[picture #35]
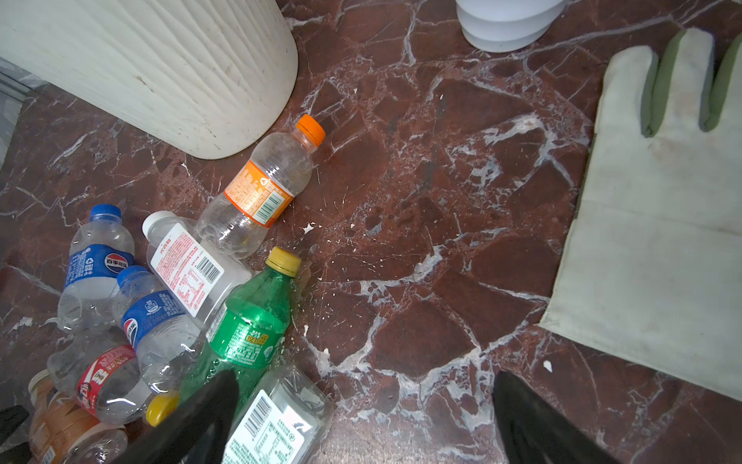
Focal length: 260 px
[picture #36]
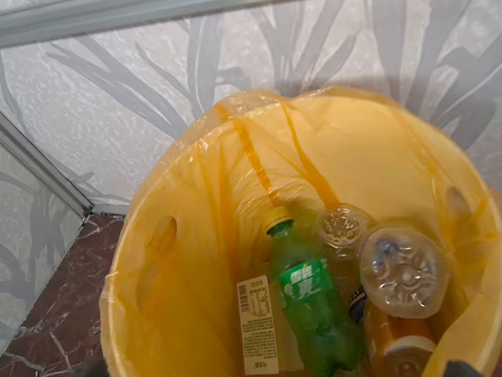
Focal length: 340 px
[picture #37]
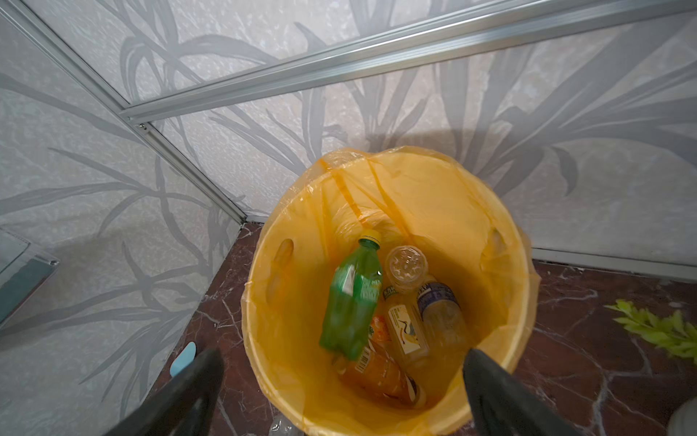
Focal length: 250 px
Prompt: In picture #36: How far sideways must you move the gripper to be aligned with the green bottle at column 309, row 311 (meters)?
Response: right: 0.041

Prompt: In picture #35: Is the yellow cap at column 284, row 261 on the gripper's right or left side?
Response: left

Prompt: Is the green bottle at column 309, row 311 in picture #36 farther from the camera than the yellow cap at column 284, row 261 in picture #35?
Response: yes

